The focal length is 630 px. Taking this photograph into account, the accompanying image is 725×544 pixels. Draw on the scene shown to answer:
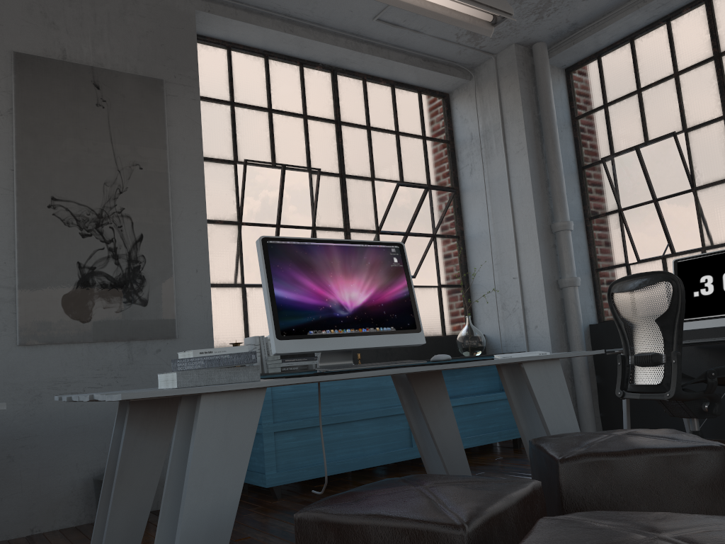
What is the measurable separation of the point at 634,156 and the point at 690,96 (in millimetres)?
559

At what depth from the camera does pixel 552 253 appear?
16.7 ft

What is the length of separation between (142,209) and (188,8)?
1451mm

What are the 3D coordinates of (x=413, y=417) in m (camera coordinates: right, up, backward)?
(0.28, -0.69, -3.38)

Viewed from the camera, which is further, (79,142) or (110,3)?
(110,3)

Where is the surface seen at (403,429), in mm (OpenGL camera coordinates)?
(268, -922, -4132)

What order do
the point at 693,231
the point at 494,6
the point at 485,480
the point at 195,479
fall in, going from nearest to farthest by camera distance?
1. the point at 485,480
2. the point at 195,479
3. the point at 494,6
4. the point at 693,231

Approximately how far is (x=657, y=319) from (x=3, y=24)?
3.92 m

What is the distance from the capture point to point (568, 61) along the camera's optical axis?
542 centimetres

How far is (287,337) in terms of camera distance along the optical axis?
2.38m

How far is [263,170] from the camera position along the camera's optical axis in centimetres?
452

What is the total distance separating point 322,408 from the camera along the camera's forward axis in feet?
12.5

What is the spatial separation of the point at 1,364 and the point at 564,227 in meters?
4.01

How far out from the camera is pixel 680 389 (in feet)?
10.3

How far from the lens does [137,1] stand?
398 centimetres

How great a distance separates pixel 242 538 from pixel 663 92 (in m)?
4.40

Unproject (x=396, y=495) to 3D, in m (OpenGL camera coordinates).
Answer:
(0.08, -0.47, -1.44)

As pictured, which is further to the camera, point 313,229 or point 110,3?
point 313,229

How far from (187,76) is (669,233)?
376 cm

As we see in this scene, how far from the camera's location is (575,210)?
5.35m

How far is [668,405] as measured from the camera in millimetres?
3403

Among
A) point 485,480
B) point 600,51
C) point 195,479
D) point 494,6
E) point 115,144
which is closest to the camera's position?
point 485,480
